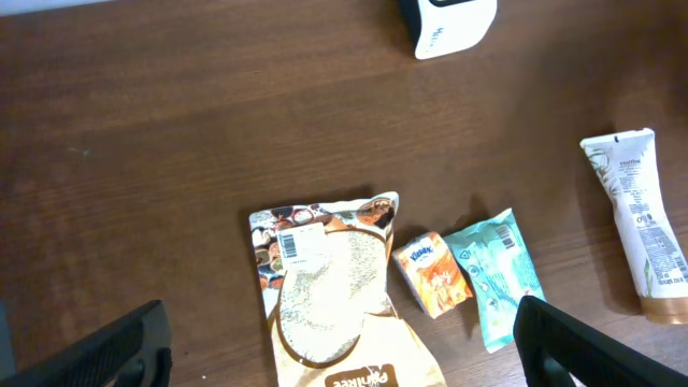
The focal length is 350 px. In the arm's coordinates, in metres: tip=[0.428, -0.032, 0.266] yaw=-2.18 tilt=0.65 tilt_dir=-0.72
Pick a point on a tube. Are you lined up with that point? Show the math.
Tube: pixel (619, 152)
Where the gripper would land if lowered straight down: (319, 277)
Error right in the picture: about 0.341 m
Error up in the picture: about 0.144 m
Picture right, in the arm's axes = (cos(yaw), sin(yaw)) = (cos(-2.18), sin(-2.18)) = (-0.572, -0.820)
Picture up, in the arm's axes = (-sin(yaw), cos(yaw)) = (0.820, -0.572)
Move = error right * picture right + error up * picture up = 0.341 * (-0.572, -0.820) + 0.144 * (0.820, -0.572) = (-0.077, -0.362) m
Goal = tip + move = (0.428, -0.032) + (-0.077, -0.362) = (0.351, -0.394) m
Distance to move = sqrt((-0.077)^2 + (-0.362)^2) = 0.370 m
Lined up (within 0.02 m)? 0.370 >= 0.02, so no
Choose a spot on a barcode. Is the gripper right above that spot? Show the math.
Barcode: pixel (502, 230)
Where the gripper would land if lowered straight down: (319, 277)
Error right in the picture: about 0.188 m
Error up in the picture: about 0.050 m
Picture right, in the arm's axes = (cos(yaw), sin(yaw)) = (cos(-2.18), sin(-2.18)) = (-0.572, -0.820)
Picture up, in the arm's axes = (-sin(yaw), cos(yaw)) = (0.820, -0.572)
Move = error right * picture right + error up * picture up = 0.188 * (-0.572, -0.820) + 0.050 * (0.820, -0.572) = (-0.067, -0.183) m
Goal = tip + move = (0.428, -0.032) + (-0.067, -0.183) = (0.361, -0.215) m
Distance to move = sqrt((-0.067)^2 + (-0.183)^2) = 0.195 m
Lined up (within 0.02 m)? 0.195 >= 0.02, so no
